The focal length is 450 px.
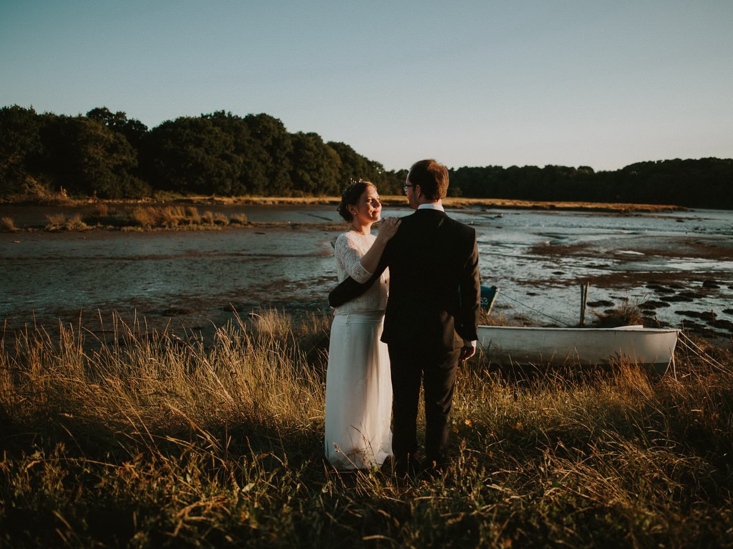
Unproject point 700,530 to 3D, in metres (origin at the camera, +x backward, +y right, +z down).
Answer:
(-2.31, 1.78, 1.36)

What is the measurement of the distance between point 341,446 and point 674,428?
2906 millimetres

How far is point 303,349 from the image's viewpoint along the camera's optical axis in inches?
289

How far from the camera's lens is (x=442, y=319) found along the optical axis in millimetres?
2828

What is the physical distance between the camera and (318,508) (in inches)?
104

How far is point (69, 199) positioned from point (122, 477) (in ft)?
140

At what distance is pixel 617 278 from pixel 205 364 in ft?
46.5

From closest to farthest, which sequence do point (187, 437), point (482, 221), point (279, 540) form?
1. point (279, 540)
2. point (187, 437)
3. point (482, 221)

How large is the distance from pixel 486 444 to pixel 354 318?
5.28ft

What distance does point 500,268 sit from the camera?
54.0 ft

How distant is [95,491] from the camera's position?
2770mm

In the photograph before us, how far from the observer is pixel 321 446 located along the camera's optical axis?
3.65 meters

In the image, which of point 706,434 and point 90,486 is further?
point 706,434

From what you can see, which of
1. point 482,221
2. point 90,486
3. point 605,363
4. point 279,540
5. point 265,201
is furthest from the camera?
point 265,201

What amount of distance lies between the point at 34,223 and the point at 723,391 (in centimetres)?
2935

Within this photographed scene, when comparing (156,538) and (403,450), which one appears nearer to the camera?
(156,538)

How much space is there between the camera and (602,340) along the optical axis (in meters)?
6.23

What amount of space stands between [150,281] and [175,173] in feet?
167

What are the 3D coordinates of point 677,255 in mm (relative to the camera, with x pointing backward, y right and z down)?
(-21062, 15020, -902)

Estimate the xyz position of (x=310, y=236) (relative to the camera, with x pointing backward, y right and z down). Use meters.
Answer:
(-25.70, -3.19, -2.20)

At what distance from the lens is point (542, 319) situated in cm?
965

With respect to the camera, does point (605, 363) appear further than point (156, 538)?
Yes

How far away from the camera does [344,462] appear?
3262 millimetres
